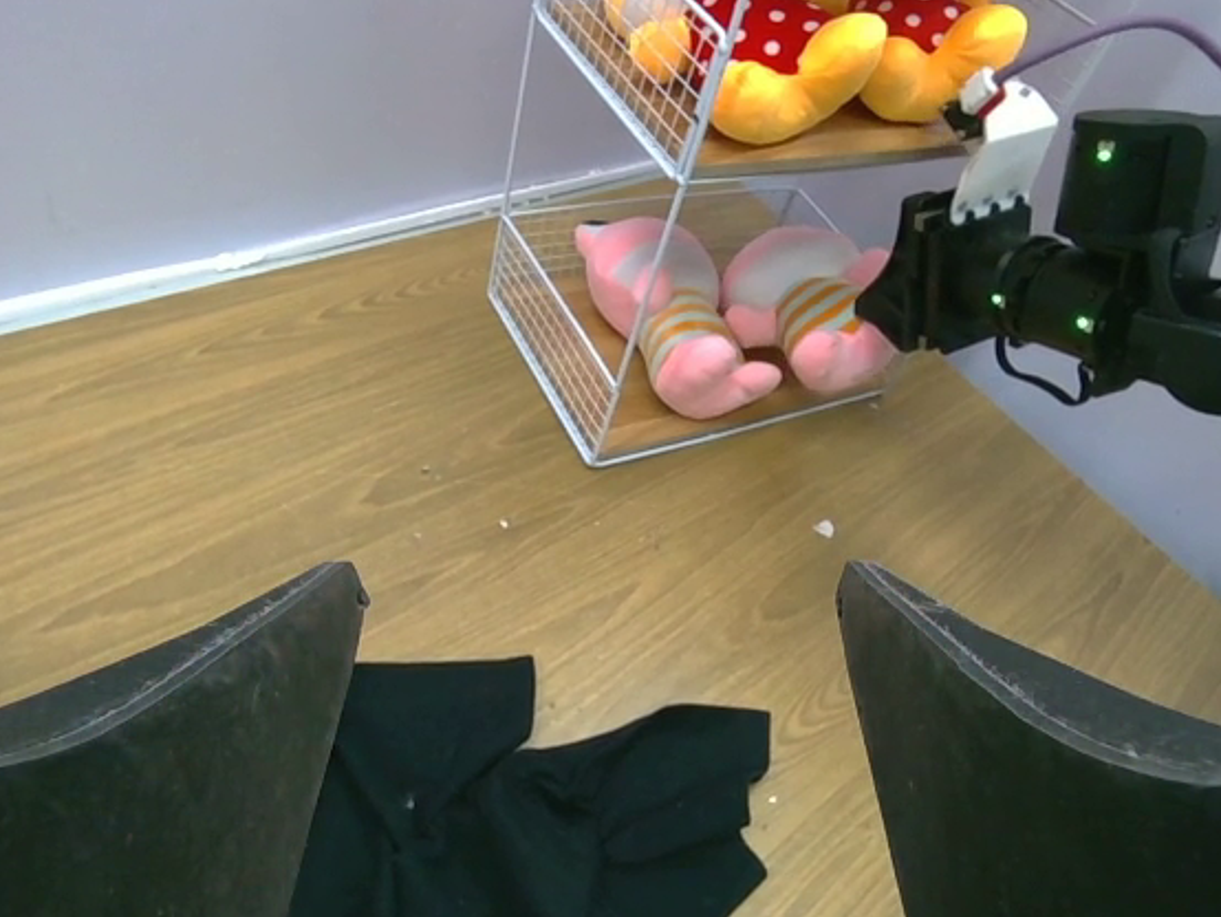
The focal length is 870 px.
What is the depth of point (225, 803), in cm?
10.2
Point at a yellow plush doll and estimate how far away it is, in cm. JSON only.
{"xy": [805, 60], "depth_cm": 44.8}
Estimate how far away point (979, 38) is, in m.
0.488
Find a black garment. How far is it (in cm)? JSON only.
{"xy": [477, 865], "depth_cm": 42.0}
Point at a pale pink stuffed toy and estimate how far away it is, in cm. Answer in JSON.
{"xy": [701, 375], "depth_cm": 61.4}
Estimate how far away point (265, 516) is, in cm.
54.2
